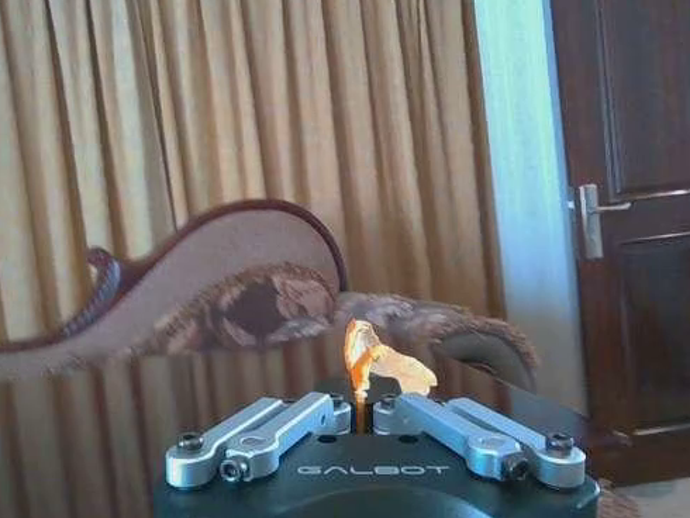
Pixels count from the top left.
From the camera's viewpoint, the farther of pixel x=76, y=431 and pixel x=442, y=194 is pixel x=442, y=194.
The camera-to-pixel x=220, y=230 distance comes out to 1.81 meters.
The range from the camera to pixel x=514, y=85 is 2.04 meters.
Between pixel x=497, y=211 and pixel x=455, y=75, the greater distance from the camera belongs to pixel x=455, y=75.
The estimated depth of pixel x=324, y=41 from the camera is 2.47 meters.
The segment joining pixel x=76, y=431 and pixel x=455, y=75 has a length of 2.56 meters.
